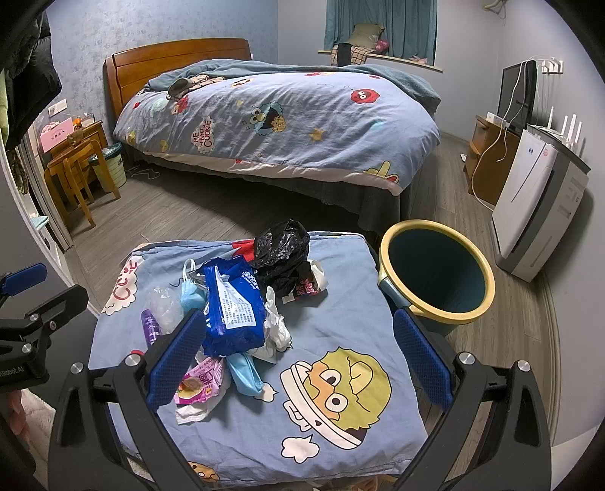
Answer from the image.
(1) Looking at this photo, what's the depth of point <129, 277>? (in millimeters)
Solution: The camera is 360 mm from point <129, 277>.
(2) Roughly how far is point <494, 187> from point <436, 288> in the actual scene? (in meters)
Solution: About 1.091 m.
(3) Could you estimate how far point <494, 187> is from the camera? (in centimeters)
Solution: 102.6 cm from the camera.
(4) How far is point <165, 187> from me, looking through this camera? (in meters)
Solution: Looks like 1.137 m.
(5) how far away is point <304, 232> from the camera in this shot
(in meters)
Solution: Looks like 0.351 m.
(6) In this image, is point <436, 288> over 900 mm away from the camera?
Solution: no
